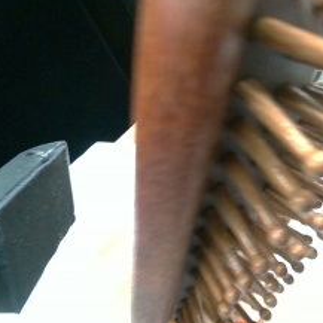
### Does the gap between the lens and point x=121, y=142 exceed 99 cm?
No.

